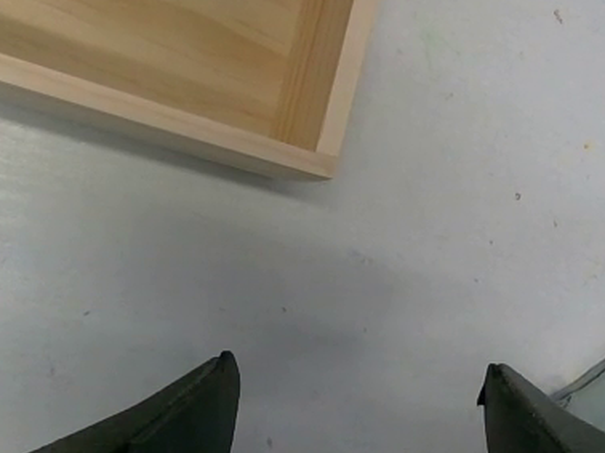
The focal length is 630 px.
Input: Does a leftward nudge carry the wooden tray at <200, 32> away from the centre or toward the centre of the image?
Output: Away from the centre.
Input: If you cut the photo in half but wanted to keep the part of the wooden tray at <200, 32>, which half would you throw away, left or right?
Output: Right.
